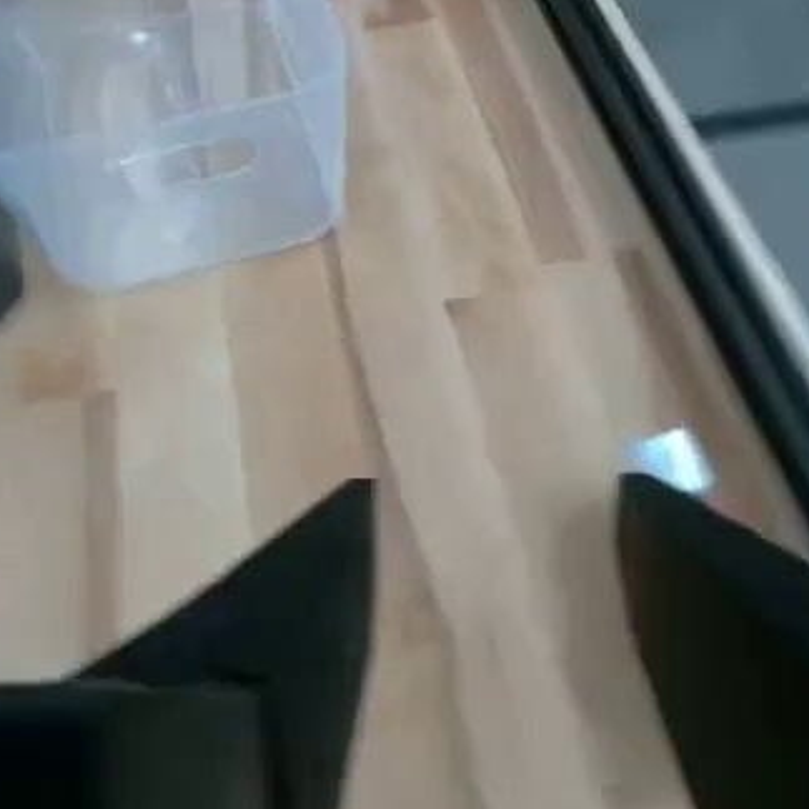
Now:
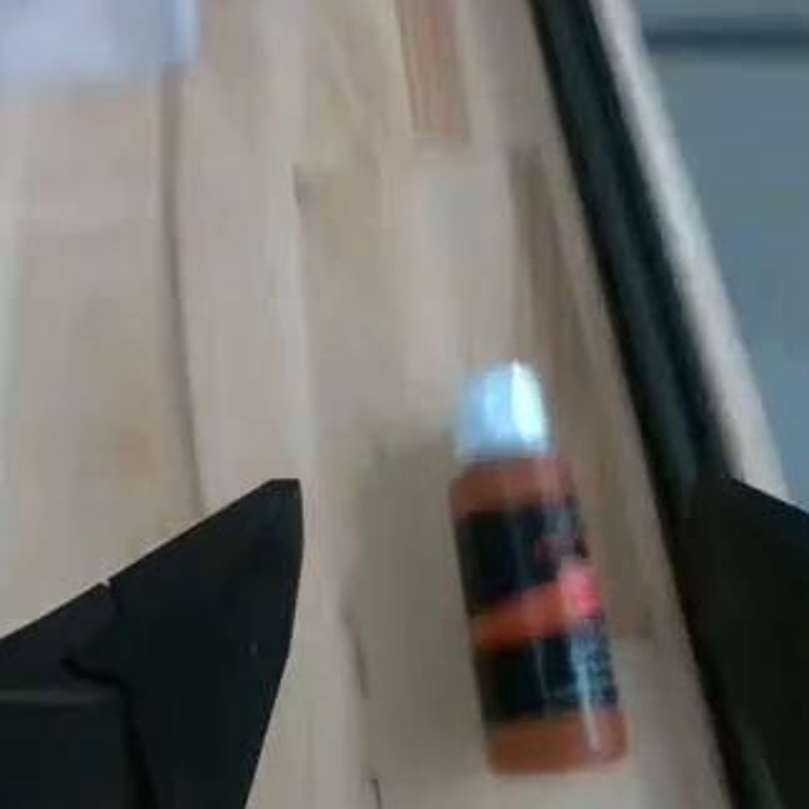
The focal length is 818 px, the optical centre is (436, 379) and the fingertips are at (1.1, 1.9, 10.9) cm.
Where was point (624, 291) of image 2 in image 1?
[744, 360]
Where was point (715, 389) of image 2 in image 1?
out of view
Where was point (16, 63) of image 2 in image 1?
[209, 245]
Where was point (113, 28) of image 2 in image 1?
[277, 206]
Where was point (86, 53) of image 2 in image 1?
[259, 229]
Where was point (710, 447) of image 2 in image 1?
out of view
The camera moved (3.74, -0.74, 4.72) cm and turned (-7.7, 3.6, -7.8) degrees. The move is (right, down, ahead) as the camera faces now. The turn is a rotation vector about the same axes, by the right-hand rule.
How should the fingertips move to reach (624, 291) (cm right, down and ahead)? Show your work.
In image 1: (744, 360)
Lens distortion: small
Corrected for the turn = (744, 360) rotated by (7.7, -3.6, 7.8) degrees = (696, 289)
Shift in x = 696 - 624 = 72 px
Pixels from centre = 696 - 436 = 260 px
Depth = (focal length * move right - pixels from centre * move ahead) / shift = (818 * 3.74 - 260 * 4.72) / 72 = (3059.32 - 1227.2) / 72 = 1832.12 / 72 = 25.4 cm
Right of the camera = (x - centre x) * depth / focal length = (624 - 436) * 25.4 / 818 = 5.8 cm
Down from the camera = (y - centre y) * depth / focal length = (291 - 379) * 25.4 / 818 = -2.7 cm
From the fingertips = (right, down, depth) - fingertips = (5.8, -2.7, 25.4) - (1.1, 1.9, 10.9) = (4.7, -4.6, 14.5) cm
Between the fingers? no
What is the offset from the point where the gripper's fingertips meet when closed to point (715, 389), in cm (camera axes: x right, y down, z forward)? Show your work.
In image 1: out of view, so can't triangulate
Depth by eye ~ 23.8 cm
Right of the camera = (x - centre x) * depth / focal length = (715 - 436) * 23.8 / 818 = 8.1 cm
Down from the camera = (y - centre y) * depth / focal length = (389 - 379) * 23.8 / 818 = 0.3 cm
From the fingertips = (right, down, depth) - fingertips = (8.1, 0.3, 23.8) - (1.1, 1.9, 10.9) = (7.0, -1.6, 12.9) cm
Between the fingers? no
